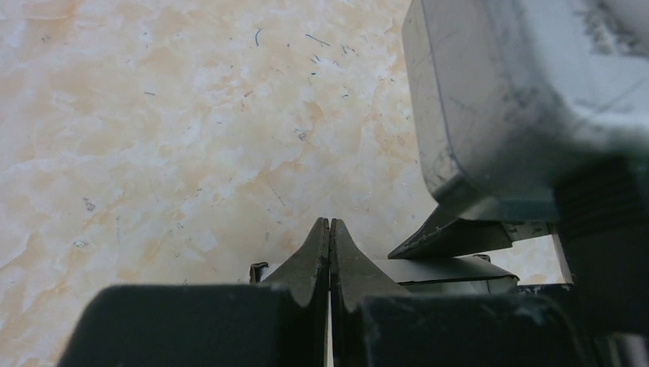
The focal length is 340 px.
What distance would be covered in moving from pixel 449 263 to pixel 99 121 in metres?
0.248

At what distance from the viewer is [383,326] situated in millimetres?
31

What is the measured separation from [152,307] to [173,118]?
24.6 centimetres

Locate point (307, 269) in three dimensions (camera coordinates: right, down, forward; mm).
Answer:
(-4, 23, 90)

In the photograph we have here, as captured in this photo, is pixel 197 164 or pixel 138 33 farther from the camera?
pixel 138 33

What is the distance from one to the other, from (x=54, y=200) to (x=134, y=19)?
0.506ft

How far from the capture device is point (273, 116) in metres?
0.272

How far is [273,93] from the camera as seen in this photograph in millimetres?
279

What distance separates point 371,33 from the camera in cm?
33.0

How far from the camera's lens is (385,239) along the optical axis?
26.0 cm

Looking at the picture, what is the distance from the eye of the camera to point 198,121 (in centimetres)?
25.5

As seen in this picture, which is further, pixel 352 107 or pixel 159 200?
pixel 352 107

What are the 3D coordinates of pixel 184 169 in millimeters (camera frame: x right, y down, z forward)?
(-99, -10, 240)

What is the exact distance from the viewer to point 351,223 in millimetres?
258

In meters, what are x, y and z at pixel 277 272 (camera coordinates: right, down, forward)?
(-0.012, 0.023, 0.088)

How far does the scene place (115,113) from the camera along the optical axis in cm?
24.2

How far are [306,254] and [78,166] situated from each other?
203mm

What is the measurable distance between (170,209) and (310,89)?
0.484 feet

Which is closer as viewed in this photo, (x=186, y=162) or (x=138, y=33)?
(x=186, y=162)

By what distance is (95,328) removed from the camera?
3.2 cm

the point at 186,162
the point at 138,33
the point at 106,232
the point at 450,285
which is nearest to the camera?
the point at 450,285

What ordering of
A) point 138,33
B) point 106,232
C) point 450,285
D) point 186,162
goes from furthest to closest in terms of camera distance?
point 138,33 → point 186,162 → point 106,232 → point 450,285

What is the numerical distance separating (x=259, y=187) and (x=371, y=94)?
0.443 ft
